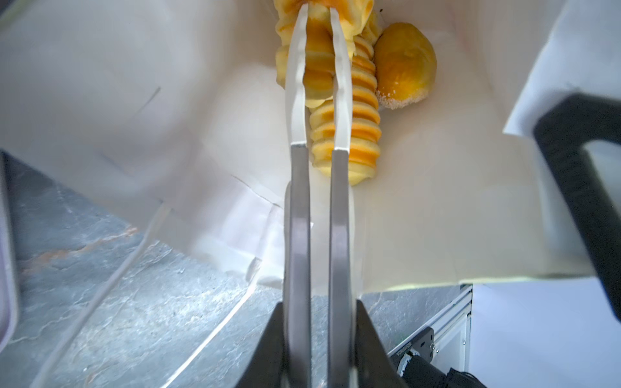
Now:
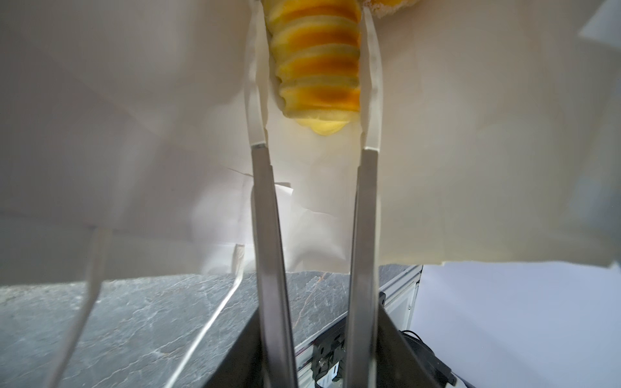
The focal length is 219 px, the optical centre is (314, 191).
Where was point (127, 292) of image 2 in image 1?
[223, 338]
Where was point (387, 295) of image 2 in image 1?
[436, 330]
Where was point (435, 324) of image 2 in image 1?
[497, 360]
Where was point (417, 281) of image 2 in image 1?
[468, 313]
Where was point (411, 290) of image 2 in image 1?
[463, 322]
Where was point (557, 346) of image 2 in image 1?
out of view
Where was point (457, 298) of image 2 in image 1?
[518, 330]
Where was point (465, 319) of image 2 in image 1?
[532, 354]
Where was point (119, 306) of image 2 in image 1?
[219, 349]
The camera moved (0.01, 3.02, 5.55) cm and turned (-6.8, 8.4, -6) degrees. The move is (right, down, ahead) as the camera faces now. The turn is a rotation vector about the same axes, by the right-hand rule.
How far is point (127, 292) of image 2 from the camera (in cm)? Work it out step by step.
Same point in image 1: (223, 338)
Lens distortion: small, but non-square pixels can throw off triangulation
Estimated depth ≈ 15.3 cm
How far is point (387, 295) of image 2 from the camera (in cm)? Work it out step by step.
Same point in image 1: (436, 330)
Lens distortion: small, but non-square pixels can throw off triangulation
Estimated depth ≈ 48.3 cm
